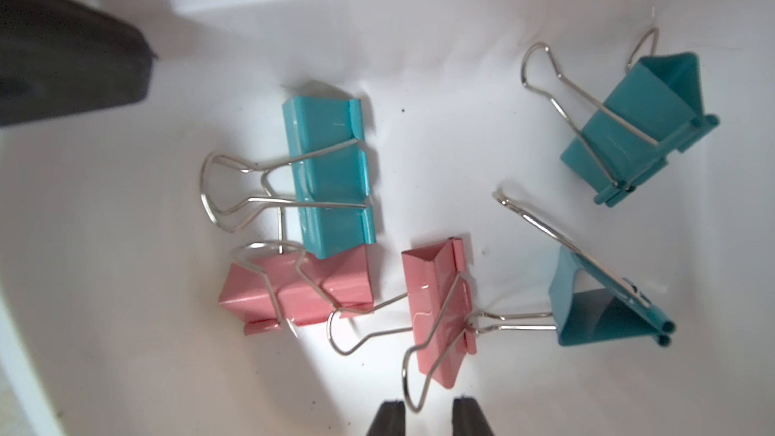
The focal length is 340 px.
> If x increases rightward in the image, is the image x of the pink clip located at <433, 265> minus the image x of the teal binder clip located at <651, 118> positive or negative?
Negative.
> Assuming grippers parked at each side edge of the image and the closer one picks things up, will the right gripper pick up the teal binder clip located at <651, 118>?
Yes.
